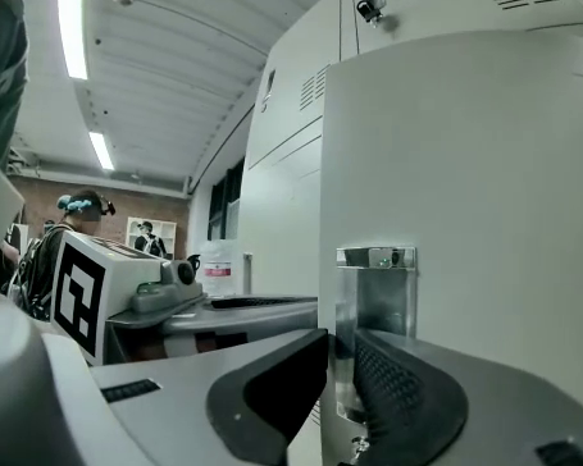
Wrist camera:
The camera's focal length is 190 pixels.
Along the viewing direction, how far away is the metal handle plate near (373, 289)?
9.9 centimetres.
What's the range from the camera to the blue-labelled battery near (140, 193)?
Not in the image.
